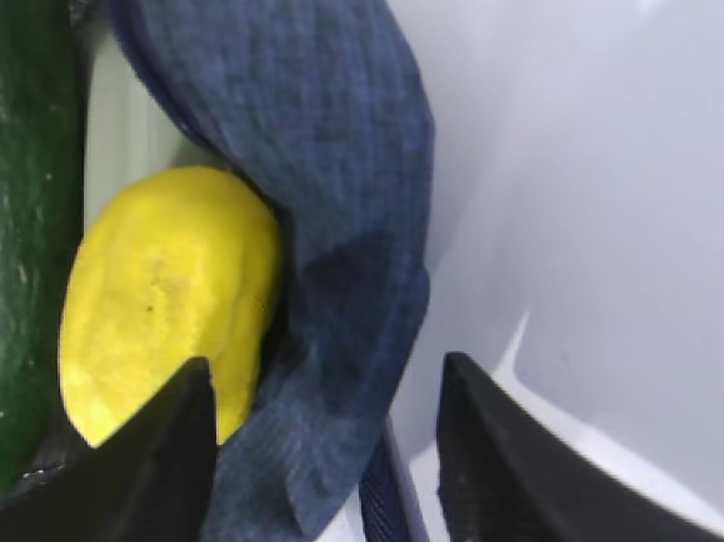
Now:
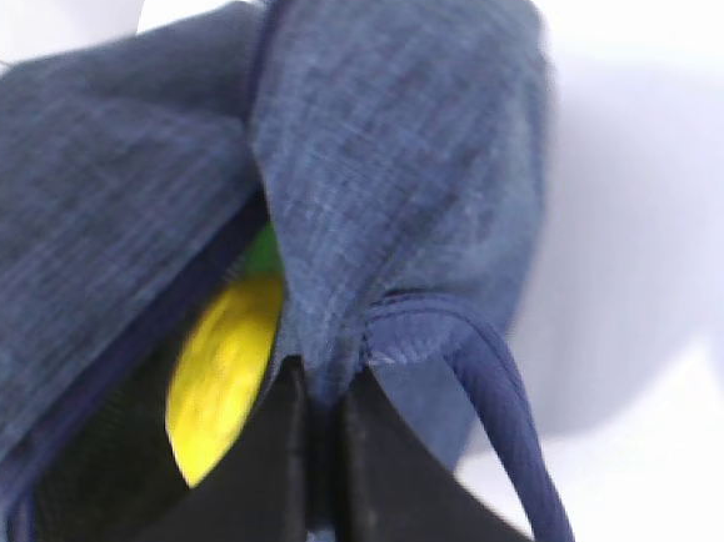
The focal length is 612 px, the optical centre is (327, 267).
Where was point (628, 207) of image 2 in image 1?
out of view
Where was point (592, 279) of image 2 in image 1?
out of view
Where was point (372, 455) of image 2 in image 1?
on the gripper
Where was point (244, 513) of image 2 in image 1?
on the gripper
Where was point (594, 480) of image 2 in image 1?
out of view
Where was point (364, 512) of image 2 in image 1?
on the gripper
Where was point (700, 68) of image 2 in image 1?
out of view
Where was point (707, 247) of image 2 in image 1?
out of view
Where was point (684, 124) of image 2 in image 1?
out of view
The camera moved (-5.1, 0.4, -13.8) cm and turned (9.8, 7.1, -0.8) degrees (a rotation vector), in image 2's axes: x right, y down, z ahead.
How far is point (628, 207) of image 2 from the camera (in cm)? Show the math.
In image 1: out of view, so can't triangulate
Estimated depth: about 23.5 cm
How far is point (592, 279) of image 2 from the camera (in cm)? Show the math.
In image 1: out of view, so can't triangulate
Estimated depth: about 24.4 cm
